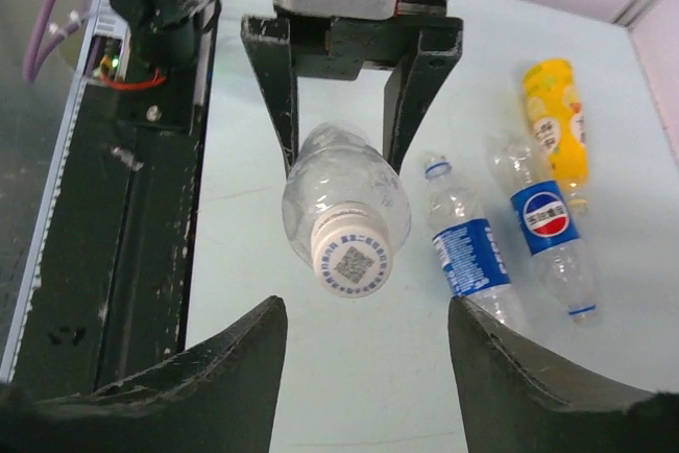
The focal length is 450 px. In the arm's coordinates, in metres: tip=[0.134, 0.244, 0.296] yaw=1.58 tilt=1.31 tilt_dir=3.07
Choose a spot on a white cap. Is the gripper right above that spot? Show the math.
White cap: at (349, 234)
Where the gripper would land: (278, 396)
Offset right in the image ≈ -0.006 m, ignoring height (the point only appears right of the landing spot because of the viewpoint)
Offset up in the image ≈ 0.026 m
Image right, in the arm's axes = (cos(yaw), sin(yaw)) = (cos(1.58), sin(1.58)) = (-0.009, 1.000)
Image up, in the arm's axes = (-sin(yaw), cos(yaw)) = (-1.000, -0.009)
Move = offset right * image right + offset up * image up = -0.006 * (-0.009, 1.000) + 0.026 * (-1.000, -0.009) = (-0.026, -0.006) m
Goal = tip + move = (0.134, 0.244) + (-0.026, -0.006) = (0.108, 0.238) m
Distance to move = sqrt((-0.026)^2 + (-0.006)^2) = 0.027 m
Lined up (within 0.02 m)? 0.027 >= 0.02, so no
